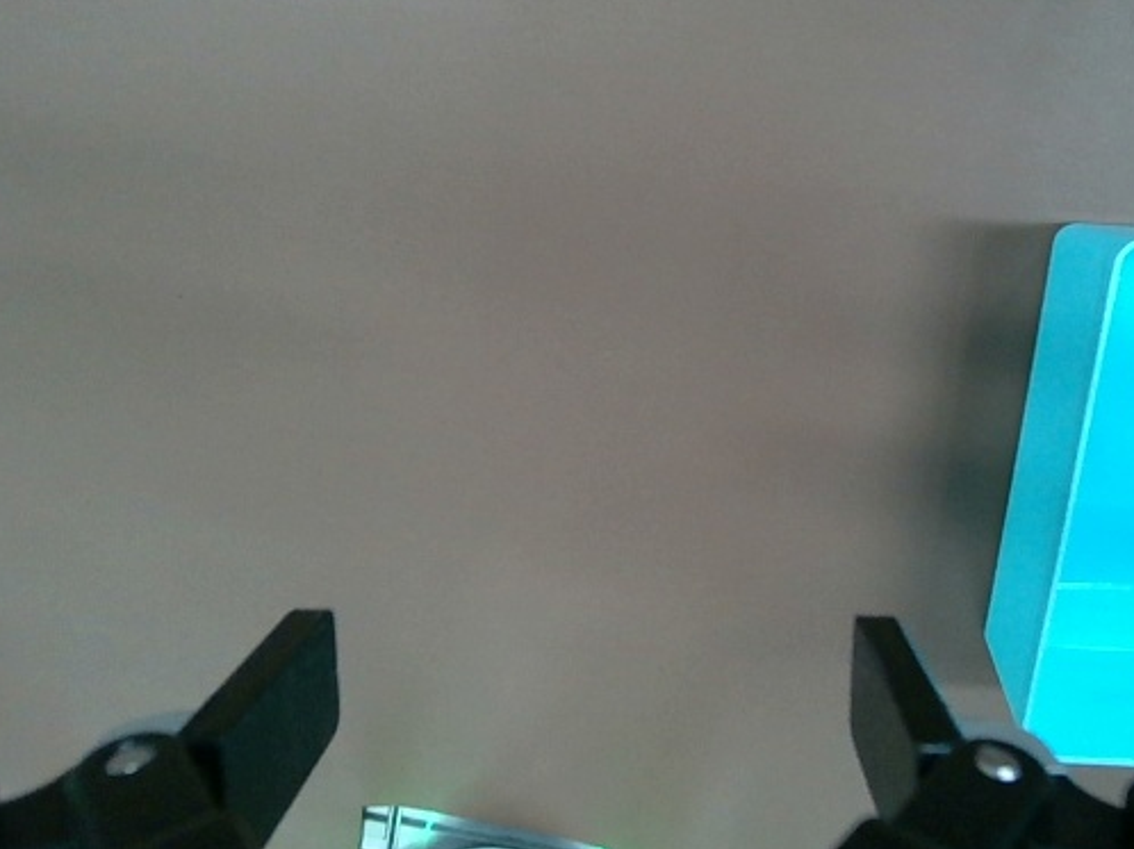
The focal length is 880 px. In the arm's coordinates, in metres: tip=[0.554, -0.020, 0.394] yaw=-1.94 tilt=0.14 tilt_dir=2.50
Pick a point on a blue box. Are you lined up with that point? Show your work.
Blue box: pixel (1037, 520)
Spot straight below the gripper: (660, 253)
Gap right in the picture: about 0.228 m
Gap up in the picture: about -0.156 m
Picture right, in the arm's axes = (cos(yaw), sin(yaw)) = (cos(-1.94), sin(-1.94)) = (-0.361, -0.933)
Picture up, in the arm's axes = (-sin(yaw), cos(yaw)) = (0.933, -0.361)
Move = gap right * picture right + gap up * picture up = 0.228 * (-0.361, -0.933) + (-0.156) * (0.933, -0.361) = (-0.228, -0.156) m
Goal = tip + move = (0.554, -0.020) + (-0.228, -0.156) = (0.326, -0.176) m
Length of the move = sqrt((-0.228)^2 + (-0.156)^2) = 0.276 m
Lined up (within 0.02 m)? 0.276 >= 0.02, so no
